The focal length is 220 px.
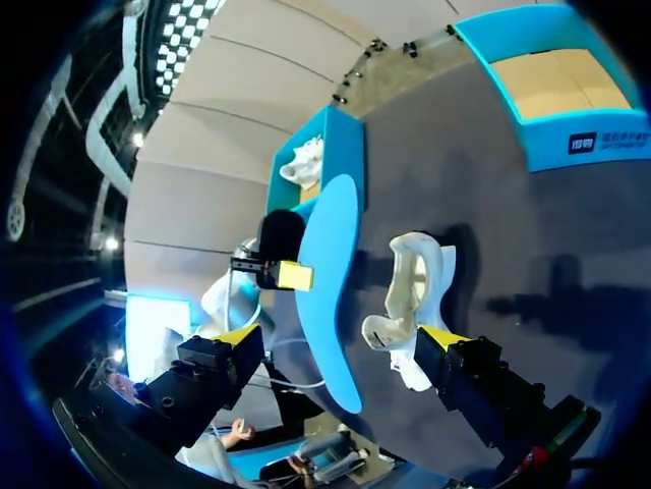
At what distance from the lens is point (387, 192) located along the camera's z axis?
49.7cm

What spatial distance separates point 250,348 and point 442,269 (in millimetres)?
331

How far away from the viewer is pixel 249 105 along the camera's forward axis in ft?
5.647

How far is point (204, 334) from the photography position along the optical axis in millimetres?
437

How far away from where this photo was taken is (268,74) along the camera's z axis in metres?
1.593

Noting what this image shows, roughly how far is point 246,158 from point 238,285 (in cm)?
174.6

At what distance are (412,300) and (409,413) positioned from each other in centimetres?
27.4

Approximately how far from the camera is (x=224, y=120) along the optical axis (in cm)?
162.6

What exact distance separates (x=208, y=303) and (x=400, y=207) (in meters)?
0.459

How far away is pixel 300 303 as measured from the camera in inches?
8.50

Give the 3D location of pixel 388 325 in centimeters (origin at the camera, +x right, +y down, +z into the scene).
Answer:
(7.5, 11.7, 31.5)

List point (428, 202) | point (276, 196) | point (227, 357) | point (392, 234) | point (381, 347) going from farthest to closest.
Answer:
point (276, 196)
point (392, 234)
point (428, 202)
point (381, 347)
point (227, 357)

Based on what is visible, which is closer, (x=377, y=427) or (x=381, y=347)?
(x=381, y=347)

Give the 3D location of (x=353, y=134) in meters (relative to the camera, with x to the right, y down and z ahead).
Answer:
(0.038, -0.329, 0.550)

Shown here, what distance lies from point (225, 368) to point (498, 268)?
37.7cm

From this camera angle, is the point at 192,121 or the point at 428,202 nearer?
the point at 428,202

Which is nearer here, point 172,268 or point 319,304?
point 319,304

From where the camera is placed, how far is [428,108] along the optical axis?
1.329ft

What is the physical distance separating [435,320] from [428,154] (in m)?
0.341

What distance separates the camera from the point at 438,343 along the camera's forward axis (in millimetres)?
84

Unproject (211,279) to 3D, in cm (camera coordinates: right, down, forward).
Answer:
(-118.2, 26.6, 169.7)

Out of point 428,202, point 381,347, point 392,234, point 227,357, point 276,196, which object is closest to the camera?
point 227,357

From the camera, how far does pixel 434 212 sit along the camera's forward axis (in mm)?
393
